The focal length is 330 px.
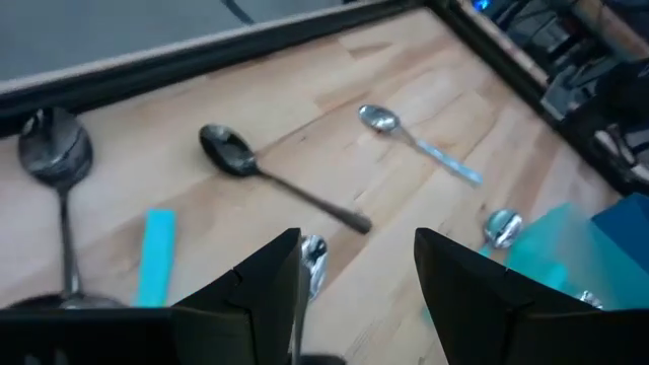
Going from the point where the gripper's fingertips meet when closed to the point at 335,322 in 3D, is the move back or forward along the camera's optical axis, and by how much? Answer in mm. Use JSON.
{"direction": "forward", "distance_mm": 143}

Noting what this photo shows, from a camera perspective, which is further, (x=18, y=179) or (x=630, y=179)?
(x=630, y=179)

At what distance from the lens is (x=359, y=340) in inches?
9.96

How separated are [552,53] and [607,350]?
3332 mm

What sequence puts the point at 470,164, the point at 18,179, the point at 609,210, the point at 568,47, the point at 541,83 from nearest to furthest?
the point at 18,179 → the point at 470,164 → the point at 609,210 → the point at 541,83 → the point at 568,47

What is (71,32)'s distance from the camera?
1.217 metres

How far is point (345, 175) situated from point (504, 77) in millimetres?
459

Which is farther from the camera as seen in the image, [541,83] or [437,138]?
[541,83]

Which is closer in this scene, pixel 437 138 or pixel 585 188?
pixel 437 138

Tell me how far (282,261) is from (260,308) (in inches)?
0.69

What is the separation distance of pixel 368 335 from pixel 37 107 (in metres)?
0.288

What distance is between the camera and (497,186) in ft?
1.420

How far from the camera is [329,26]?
43.3cm

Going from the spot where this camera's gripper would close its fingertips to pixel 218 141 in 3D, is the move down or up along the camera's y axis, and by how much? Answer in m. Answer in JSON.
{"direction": "up", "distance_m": 0.055}

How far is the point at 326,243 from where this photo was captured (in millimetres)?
282

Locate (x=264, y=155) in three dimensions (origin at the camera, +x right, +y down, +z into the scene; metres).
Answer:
(-0.058, -0.028, 0.301)

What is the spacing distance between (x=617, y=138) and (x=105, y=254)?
0.827 m

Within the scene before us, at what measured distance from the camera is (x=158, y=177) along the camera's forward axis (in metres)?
0.249

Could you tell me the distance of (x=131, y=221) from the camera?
22.7cm

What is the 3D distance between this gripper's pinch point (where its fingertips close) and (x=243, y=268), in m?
0.045

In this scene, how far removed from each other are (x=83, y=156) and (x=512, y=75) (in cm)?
65.9

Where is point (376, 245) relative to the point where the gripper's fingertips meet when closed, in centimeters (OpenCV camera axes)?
(3.5, 3.7, 19.5)

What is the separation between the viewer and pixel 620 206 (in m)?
0.447

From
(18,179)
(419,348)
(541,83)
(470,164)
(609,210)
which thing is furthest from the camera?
(541,83)

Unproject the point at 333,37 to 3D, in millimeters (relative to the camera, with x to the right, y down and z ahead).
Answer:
(7, -201, 441)

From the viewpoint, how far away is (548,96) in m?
0.609

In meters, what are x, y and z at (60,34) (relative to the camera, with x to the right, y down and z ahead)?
(-0.982, -0.553, 1.192)
